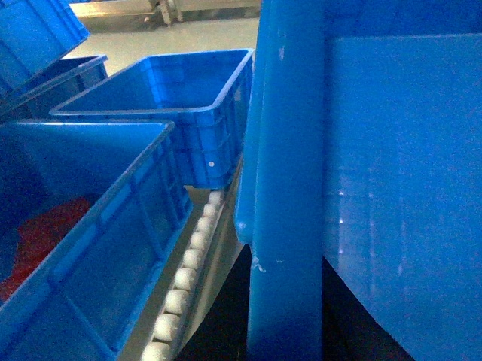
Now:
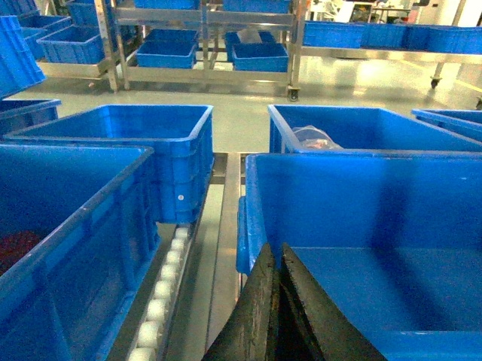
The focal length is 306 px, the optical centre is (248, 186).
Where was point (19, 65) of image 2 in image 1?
[62, 25]
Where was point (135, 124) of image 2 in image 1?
[176, 75]
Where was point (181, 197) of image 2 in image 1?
[212, 164]
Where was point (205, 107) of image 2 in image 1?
[245, 52]
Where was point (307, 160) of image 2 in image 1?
hidden
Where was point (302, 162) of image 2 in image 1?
hidden
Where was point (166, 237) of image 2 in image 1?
[199, 202]
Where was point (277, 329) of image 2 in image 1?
on the gripper
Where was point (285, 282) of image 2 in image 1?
on the gripper
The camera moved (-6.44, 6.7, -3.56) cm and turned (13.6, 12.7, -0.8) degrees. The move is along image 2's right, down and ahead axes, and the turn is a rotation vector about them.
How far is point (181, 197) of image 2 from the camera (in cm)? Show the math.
Same point in image 1: (212, 164)
Lens distortion: small
Corrected for the turn = (212, 164) rotated by (-13.6, -12.7, 0.8) degrees = (139, 237)
Shift in x = 139 - 181 = -42 px
Pixels from centre = 139 - 248 = -109 px
Depth = (focal length * move right - pixels from centre * move ahead) / shift = (306 * (-6.44) - (-109) * (-3.56)) / (-42) = (-1970.64 - 388.04) / (-42) = -2358.68 / (-42) = 56.2 cm
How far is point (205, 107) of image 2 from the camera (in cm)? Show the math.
Same point in image 1: (245, 52)
Lens distortion: small
Corrected for the turn = (245, 52) rotated by (-13.6, -12.7, 0.8) degrees = (180, 129)
Shift in x = 180 - 205 = -25 px
Pixels from centre = 180 - 248 = -68 px
Depth = (focal length * move right - pixels from centre * move ahead) / shift = (306 * (-6.44) - (-68) * (-3.56)) / (-25) = (-1970.64 - 242.08) / (-25) = -2212.72 / (-25) = 88.5 cm
